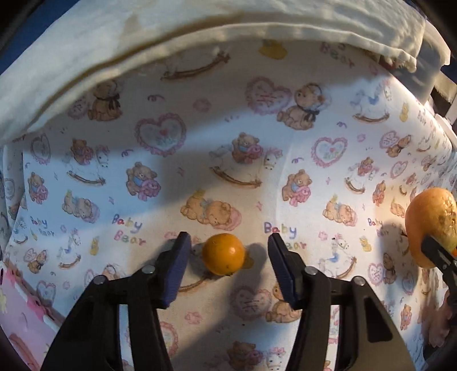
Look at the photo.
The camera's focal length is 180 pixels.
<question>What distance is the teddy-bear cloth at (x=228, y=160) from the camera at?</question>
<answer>12.7 centimeters.</answer>
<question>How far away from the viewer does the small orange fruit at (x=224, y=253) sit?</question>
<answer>10.2 centimeters.</answer>
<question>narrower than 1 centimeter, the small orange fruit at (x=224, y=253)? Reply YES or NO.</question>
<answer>NO.</answer>
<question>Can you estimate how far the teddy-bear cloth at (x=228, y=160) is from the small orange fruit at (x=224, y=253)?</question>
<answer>6.6 centimeters.</answer>
